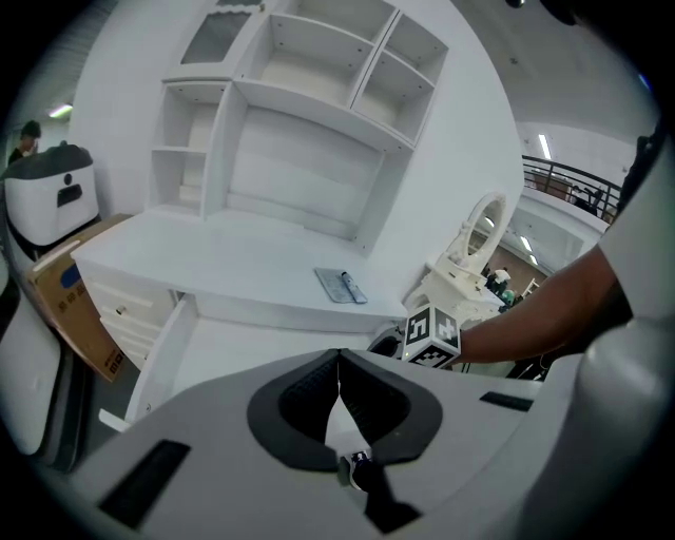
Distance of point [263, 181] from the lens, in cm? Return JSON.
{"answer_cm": 66.7}
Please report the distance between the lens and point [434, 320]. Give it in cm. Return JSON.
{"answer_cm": 20.3}
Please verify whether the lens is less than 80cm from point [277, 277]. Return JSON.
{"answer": true}
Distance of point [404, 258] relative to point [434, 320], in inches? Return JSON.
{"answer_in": 39.4}
